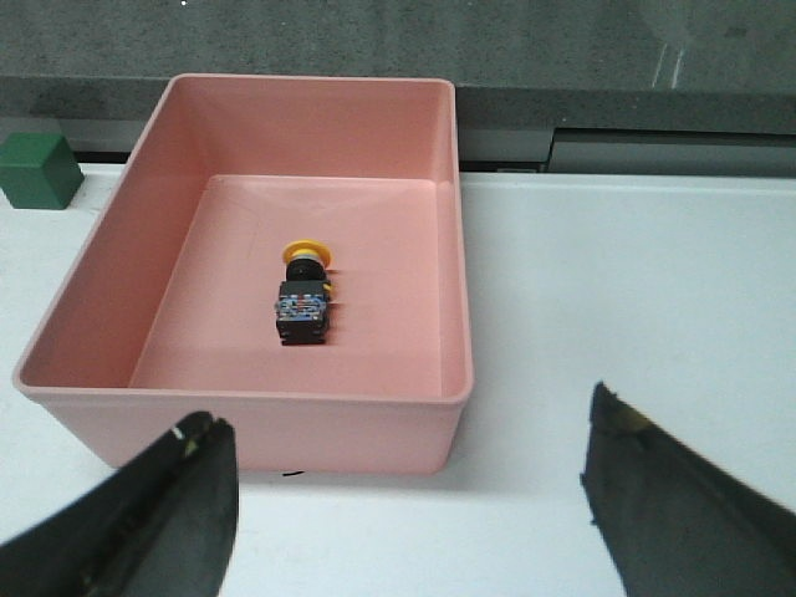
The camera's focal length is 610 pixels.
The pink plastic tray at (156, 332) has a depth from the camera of 45.9 centimetres.
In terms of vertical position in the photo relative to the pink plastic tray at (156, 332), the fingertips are further down.
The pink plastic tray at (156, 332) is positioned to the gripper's left.
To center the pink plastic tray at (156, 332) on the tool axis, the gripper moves 18.3 centimetres to the left and 12.4 centimetres down.
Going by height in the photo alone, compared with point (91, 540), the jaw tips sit higher.
